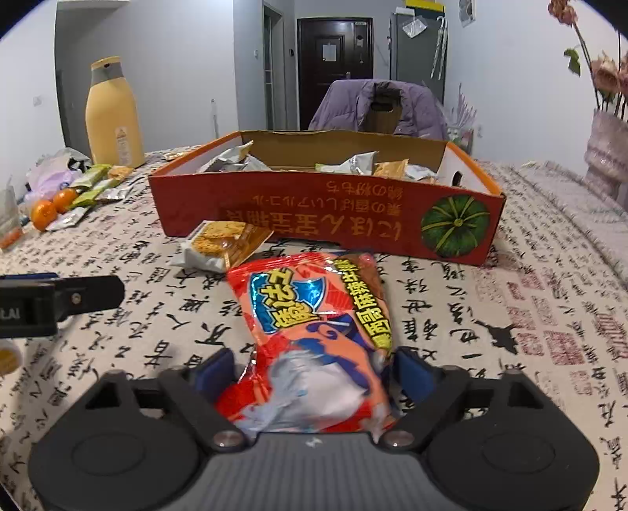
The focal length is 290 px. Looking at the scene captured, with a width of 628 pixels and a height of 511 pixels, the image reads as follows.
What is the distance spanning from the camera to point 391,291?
210mm

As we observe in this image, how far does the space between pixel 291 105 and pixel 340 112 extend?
351.5 cm

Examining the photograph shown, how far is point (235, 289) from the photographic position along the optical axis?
0.166m

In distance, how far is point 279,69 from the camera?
315.7 centimetres

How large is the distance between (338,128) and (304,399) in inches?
46.96

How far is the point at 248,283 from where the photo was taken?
16.2cm

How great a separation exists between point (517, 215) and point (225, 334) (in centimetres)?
39.3

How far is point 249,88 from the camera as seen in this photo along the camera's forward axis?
8.138ft

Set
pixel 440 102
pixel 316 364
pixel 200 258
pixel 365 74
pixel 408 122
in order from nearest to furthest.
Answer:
pixel 316 364 < pixel 200 258 < pixel 408 122 < pixel 440 102 < pixel 365 74

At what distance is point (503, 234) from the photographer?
0.283m

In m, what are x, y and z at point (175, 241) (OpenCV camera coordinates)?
(-0.144, -0.044, 0.275)

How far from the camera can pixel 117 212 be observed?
13.98 inches

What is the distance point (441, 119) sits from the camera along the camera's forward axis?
39.31 inches

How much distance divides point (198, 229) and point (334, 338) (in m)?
0.162

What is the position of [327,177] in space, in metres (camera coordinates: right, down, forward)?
(0.009, -0.080, 0.210)

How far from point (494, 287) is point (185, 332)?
239 mm

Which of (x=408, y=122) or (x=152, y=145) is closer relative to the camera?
(x=408, y=122)

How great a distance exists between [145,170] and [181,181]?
0.427 m

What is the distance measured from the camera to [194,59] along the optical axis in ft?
6.594

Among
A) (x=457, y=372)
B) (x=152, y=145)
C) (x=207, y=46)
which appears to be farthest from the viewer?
(x=152, y=145)

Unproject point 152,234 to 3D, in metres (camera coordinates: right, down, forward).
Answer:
(-0.182, -0.055, 0.290)

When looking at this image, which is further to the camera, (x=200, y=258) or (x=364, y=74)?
(x=364, y=74)

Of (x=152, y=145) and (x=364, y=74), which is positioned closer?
(x=152, y=145)
